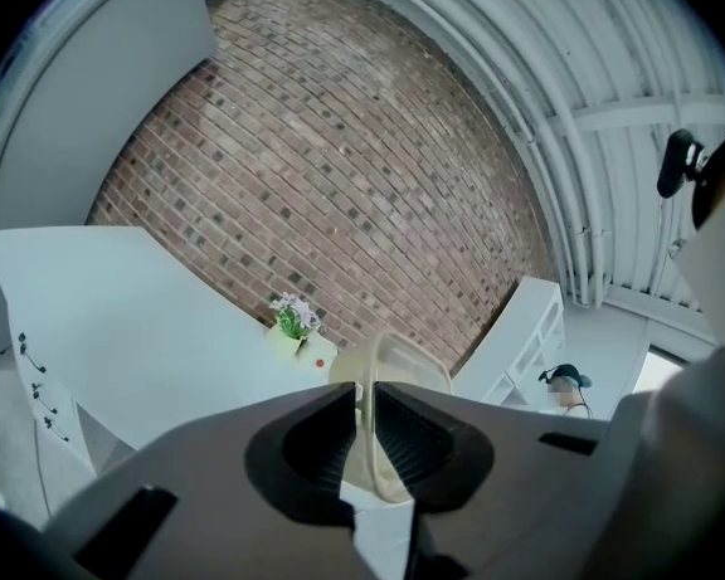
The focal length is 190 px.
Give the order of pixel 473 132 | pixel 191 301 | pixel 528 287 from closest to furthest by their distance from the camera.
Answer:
pixel 191 301
pixel 473 132
pixel 528 287

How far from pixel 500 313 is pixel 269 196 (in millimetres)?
1515

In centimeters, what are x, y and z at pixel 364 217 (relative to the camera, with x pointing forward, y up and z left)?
(74.6, 29.9, -0.7)

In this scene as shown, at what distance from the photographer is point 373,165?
0.702m

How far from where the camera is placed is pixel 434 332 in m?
1.003

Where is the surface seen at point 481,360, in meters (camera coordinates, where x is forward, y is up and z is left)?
(0.990, -0.428, -0.714)

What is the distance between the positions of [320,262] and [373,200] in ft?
1.098

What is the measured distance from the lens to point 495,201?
3.043ft

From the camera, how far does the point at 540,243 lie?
1168 mm

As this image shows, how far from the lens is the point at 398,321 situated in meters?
0.913

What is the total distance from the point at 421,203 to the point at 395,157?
231 millimetres

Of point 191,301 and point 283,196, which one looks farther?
point 283,196

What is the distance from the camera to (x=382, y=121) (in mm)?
659

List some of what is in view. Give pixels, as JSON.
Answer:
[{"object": "thin container wall", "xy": [388, 370]}]

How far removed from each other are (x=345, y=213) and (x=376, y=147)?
0.321 metres

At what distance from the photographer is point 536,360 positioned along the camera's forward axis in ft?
3.344

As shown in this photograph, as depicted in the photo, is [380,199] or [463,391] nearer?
[380,199]

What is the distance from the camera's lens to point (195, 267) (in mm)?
600
